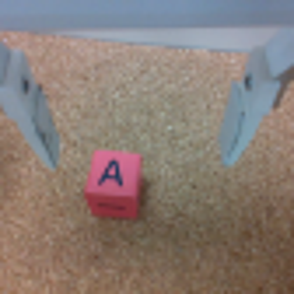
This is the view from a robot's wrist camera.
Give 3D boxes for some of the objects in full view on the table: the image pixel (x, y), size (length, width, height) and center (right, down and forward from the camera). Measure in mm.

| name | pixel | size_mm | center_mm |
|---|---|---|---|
| pink letter cube | [113, 180] | [37, 36, 36] | [-22, 29, 269] |

